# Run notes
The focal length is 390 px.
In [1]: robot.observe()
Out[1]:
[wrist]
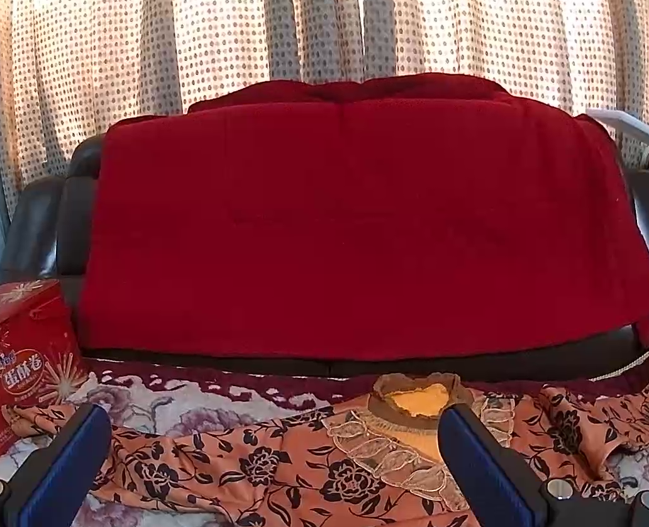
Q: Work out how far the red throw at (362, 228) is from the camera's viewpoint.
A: about 28.1 inches
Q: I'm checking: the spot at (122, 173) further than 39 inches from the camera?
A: no
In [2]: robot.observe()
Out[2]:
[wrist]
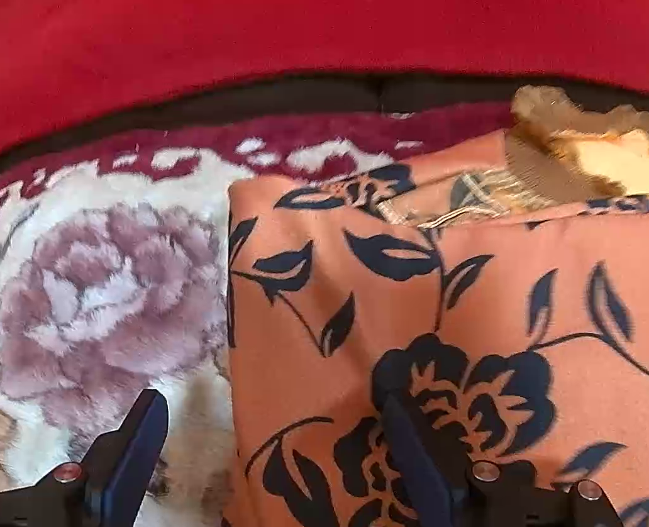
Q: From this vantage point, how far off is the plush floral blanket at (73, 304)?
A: about 6.7 inches
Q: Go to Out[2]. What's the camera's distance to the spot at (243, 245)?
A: about 5.1 inches
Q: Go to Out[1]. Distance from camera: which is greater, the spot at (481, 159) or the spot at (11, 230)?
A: the spot at (11, 230)
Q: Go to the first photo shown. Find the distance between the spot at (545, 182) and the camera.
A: about 26.6 inches
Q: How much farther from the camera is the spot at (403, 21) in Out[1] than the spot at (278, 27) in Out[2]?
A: 21.8 inches
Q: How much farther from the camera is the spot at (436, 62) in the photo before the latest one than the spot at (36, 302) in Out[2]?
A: 28.7 inches
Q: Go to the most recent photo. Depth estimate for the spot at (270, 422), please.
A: about 4.1 inches
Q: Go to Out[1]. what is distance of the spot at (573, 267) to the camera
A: about 25.3 inches
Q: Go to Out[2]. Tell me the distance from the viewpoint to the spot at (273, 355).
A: about 4.5 inches
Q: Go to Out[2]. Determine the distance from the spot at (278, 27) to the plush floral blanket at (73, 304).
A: about 10.4 inches
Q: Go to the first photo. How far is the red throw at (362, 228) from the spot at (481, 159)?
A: about 11.1 inches
